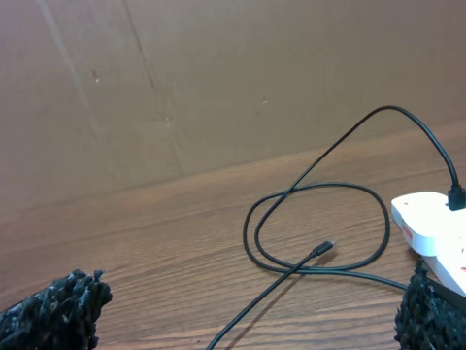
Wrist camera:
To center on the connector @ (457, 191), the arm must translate right.
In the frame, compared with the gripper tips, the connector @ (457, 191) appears higher.
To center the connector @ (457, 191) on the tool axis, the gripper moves 7.2 in to the right and 2.3 in down.
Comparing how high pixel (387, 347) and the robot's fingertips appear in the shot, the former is lower.
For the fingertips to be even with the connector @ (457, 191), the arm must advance 7.0 in.
